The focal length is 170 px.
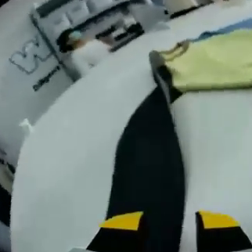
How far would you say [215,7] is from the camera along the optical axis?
0.964m

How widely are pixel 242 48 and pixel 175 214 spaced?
0.362 meters

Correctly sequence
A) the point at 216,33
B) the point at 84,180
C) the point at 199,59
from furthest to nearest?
1. the point at 216,33
2. the point at 199,59
3. the point at 84,180

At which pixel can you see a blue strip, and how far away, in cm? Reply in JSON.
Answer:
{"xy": [239, 26], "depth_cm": 40.4}

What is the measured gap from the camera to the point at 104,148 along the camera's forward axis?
29.4 centimetres

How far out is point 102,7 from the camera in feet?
6.212

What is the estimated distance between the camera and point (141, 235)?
0.270 feet

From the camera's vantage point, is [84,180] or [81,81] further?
[81,81]

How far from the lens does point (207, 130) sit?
0.189 m

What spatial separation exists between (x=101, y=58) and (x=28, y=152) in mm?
1267

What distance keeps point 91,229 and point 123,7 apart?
3288 mm

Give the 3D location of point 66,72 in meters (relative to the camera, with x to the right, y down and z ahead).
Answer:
(-1.000, -0.868, 2.518)

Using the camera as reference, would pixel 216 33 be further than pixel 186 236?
Yes

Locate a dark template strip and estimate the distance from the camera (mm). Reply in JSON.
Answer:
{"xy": [146, 178], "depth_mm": 190}

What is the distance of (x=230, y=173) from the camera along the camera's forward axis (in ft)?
0.440

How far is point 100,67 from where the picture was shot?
93.8 centimetres

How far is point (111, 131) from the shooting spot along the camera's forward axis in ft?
1.052

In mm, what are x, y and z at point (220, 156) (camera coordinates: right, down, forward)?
(99, 32, 153)

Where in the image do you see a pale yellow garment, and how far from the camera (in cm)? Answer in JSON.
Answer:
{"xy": [247, 61], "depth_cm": 23.0}

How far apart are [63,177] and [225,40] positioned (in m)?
0.513
